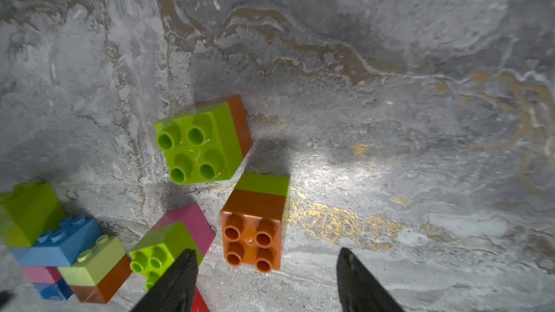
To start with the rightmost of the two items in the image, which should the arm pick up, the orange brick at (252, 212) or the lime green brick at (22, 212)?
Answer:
the orange brick
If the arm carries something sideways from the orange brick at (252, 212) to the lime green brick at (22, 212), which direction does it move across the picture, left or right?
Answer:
left
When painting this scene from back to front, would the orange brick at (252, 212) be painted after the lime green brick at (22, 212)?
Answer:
yes
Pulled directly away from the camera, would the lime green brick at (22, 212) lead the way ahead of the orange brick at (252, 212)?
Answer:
yes
